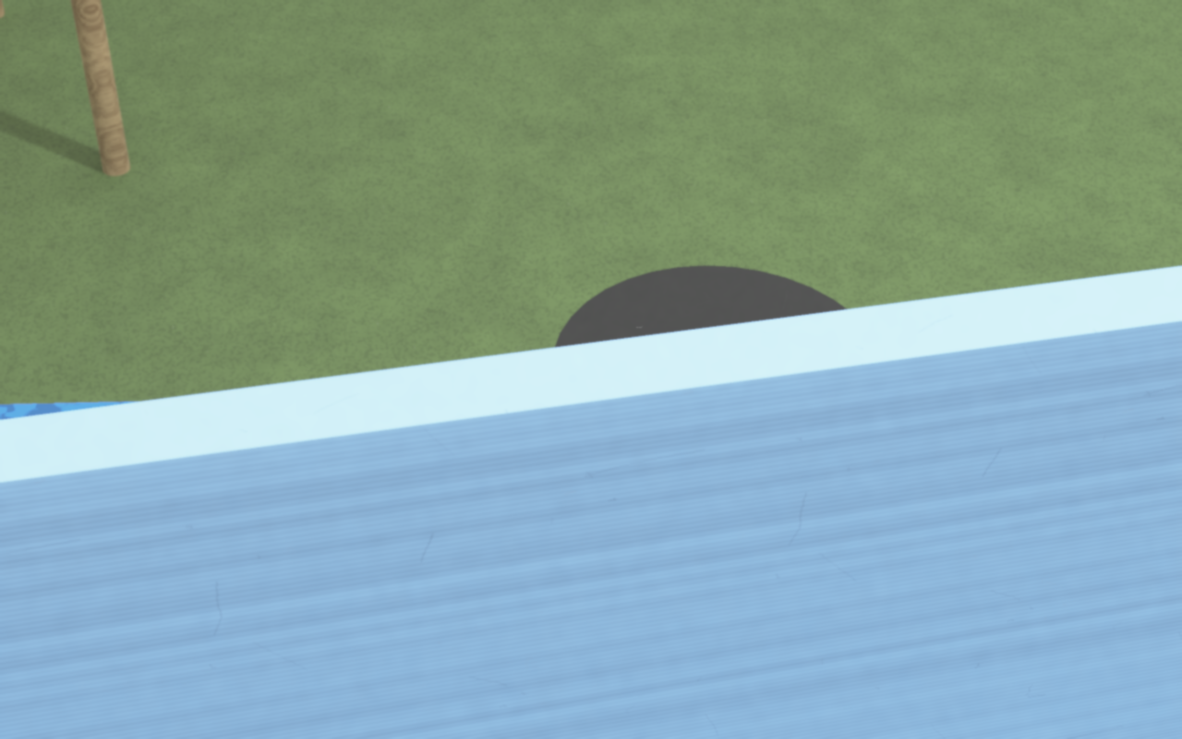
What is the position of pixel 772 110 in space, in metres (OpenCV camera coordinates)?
(0.203, -0.289, 1.932)

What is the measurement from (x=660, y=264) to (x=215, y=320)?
0.43 m

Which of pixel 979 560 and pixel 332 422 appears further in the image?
pixel 979 560

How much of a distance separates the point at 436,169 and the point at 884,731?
5.460 ft

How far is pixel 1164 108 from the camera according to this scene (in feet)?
6.42

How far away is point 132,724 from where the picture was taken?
0.540 ft

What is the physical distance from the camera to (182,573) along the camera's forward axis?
0.15m

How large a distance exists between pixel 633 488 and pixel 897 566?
0.03 metres

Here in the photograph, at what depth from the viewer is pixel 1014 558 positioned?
0.18 metres

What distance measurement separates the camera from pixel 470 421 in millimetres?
149

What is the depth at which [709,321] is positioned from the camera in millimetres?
241

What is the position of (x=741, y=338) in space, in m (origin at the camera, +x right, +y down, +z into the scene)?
(0.014, -0.003, 0.158)

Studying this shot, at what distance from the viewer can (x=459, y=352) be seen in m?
1.60

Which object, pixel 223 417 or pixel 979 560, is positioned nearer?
pixel 223 417

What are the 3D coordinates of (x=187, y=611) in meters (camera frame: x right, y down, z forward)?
(-0.036, 0.022, 0.157)

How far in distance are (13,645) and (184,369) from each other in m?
1.46

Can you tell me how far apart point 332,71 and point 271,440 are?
1876mm

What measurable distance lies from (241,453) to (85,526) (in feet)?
0.05

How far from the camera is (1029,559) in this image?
0.18 meters

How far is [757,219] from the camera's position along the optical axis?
5.819 feet

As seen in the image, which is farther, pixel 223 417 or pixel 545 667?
pixel 545 667
